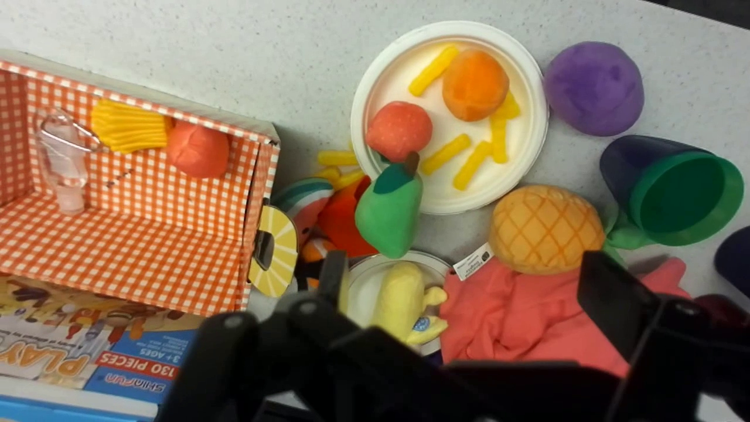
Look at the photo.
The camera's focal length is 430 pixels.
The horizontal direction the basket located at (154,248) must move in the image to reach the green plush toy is right.
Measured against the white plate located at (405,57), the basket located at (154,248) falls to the left in the image.
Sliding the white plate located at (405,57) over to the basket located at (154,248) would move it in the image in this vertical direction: down.
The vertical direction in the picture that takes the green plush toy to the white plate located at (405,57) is up.
